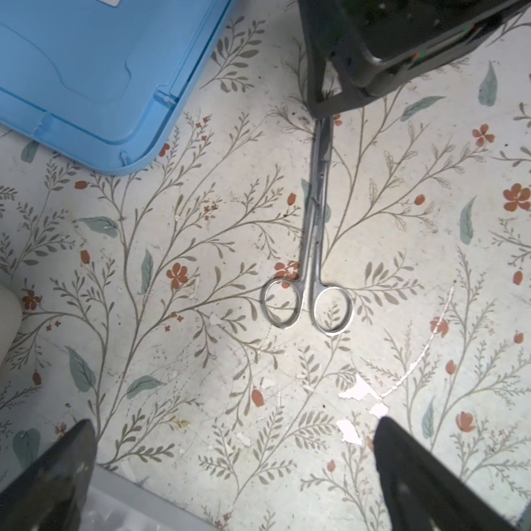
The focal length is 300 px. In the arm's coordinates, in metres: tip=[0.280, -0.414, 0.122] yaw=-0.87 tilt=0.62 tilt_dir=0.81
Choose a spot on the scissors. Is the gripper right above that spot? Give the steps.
Scissors: pixel (313, 221)
Going straight down, the gripper lands at: (242, 373)
Gap right in the picture ≈ 0.051 m
Gap up in the picture ≈ 0.096 m
Picture right, in the arm's axes = (cos(yaw), sin(yaw)) = (cos(-0.87), sin(-0.87)) = (0.645, -0.764)
Picture up, in the arm's axes = (-sin(yaw), cos(yaw)) = (0.764, 0.645)
Move = gap right * picture right + gap up * picture up = 0.051 * (0.645, -0.764) + 0.096 * (0.764, 0.645) = (0.106, 0.023) m
Target = tip + move = (0.280, -0.414) + (0.106, 0.023) = (0.386, -0.391) m
Length of the move = sqrt(0.106^2 + 0.023^2) = 0.108 m
Lined up (within 0.02 m)? 0.108 >= 0.02, so no
